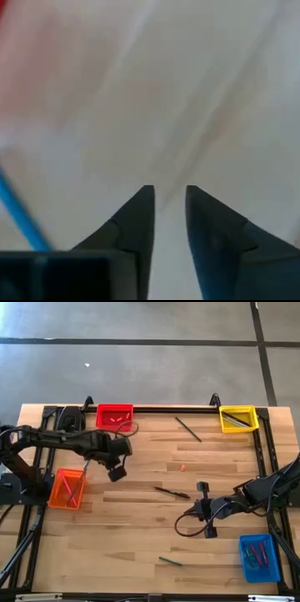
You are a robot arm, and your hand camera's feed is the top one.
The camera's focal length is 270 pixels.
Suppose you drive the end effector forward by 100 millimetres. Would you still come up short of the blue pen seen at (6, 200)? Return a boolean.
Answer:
False
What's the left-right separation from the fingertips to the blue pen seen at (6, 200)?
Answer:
Left 11.0 centimetres.
